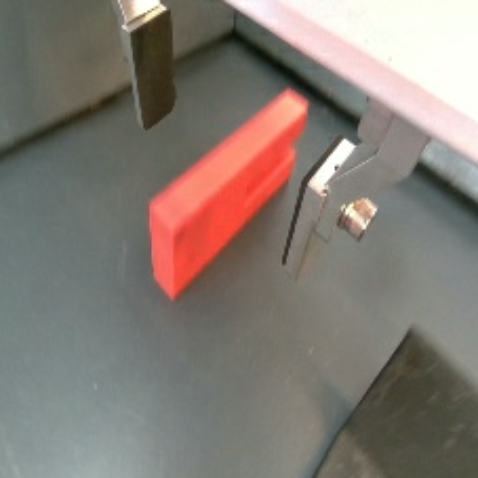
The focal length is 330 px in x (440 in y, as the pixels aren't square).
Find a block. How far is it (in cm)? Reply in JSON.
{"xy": [198, 213], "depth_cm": 14.1}
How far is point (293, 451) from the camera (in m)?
0.132
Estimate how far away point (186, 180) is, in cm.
14.5
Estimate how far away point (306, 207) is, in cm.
10.7
